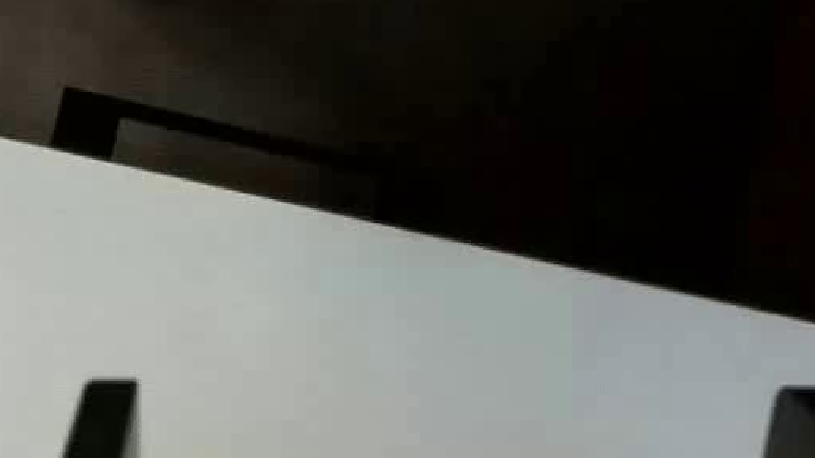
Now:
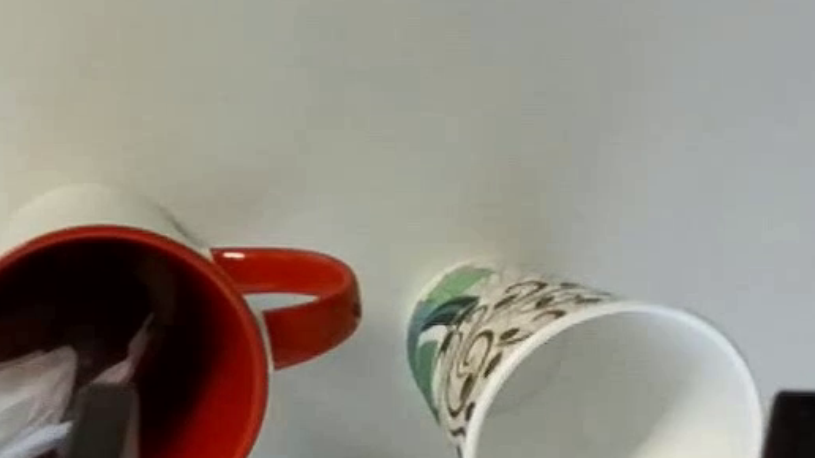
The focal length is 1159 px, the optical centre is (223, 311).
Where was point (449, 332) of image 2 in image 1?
out of view
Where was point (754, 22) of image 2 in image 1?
out of view
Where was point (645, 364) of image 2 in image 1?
out of view
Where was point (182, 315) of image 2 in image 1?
out of view
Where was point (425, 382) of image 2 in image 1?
out of view
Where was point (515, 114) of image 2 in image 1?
out of view
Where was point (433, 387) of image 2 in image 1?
out of view
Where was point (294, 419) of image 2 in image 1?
out of view
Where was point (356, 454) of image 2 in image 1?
out of view
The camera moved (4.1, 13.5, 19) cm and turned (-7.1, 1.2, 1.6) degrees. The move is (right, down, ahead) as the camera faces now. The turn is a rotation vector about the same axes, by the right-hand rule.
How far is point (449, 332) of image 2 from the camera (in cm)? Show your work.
In image 1: out of view, so can't triangulate
Depth ≈ 37.6 cm
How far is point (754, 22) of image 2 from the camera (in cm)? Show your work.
In image 1: out of view, so can't triangulate
Depth ≈ 41.3 cm
